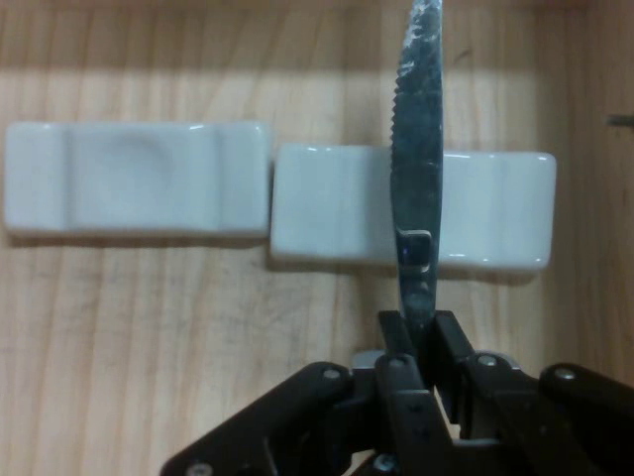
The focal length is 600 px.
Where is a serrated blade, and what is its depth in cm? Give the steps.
Pixel: (417, 129)
Edges: (392, 166), (441, 166)
Span in pixels = 441 - 392 = 49 px
Physical span ≈ 1.4 cm
Distance = focal length · physical span / span in pixels = 600 · 1.4 / 49 = 17.1 cm
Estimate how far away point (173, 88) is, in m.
0.267
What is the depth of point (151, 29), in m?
0.273
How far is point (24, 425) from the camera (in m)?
0.242
